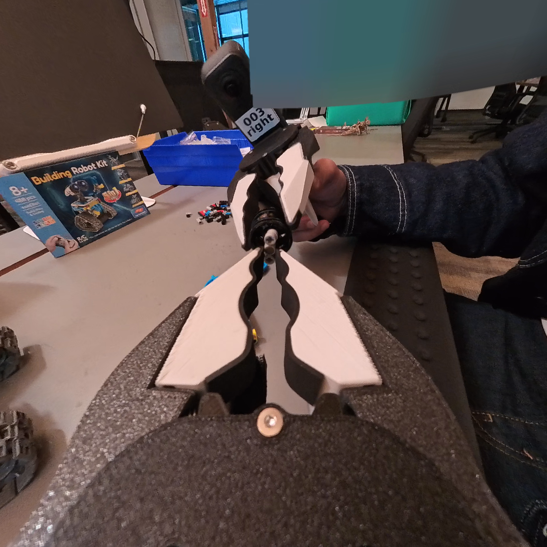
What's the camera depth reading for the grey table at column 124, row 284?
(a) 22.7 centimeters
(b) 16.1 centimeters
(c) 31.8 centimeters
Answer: c
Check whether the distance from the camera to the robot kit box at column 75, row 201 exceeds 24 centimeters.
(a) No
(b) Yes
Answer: b
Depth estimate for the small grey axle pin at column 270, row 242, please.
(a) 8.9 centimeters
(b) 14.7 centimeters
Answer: b
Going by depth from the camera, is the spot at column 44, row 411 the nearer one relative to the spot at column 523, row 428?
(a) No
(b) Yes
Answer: b
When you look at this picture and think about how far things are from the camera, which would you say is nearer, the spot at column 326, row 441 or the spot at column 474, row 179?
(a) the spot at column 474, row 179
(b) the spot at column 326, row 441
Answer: b
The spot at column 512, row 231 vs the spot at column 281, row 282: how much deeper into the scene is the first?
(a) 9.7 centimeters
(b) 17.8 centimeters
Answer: b
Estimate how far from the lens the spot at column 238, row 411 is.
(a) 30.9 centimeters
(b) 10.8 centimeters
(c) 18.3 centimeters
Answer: c
